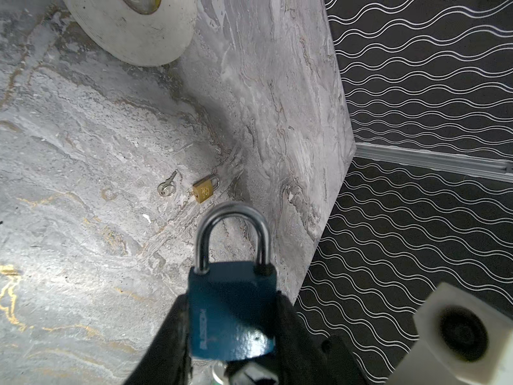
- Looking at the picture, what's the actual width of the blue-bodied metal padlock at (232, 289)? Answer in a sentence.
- The real-world width of the blue-bodied metal padlock at (232, 289) is close to 3.5 centimeters.
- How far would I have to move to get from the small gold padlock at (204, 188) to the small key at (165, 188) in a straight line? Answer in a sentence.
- The estimated distance from the small key at (165, 188) to the small gold padlock at (204, 188) is 5.1 centimeters.
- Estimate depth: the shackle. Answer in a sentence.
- From the viewpoint of this photo, the shackle is 8.7 centimeters away.
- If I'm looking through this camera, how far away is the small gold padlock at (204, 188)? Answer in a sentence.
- Measured from the camera, the small gold padlock at (204, 188) is 28.7 centimeters away.
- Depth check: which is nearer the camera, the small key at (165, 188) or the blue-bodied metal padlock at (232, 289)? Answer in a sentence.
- Of the small key at (165, 188) and the blue-bodied metal padlock at (232, 289), the lower depth value goes to the blue-bodied metal padlock.
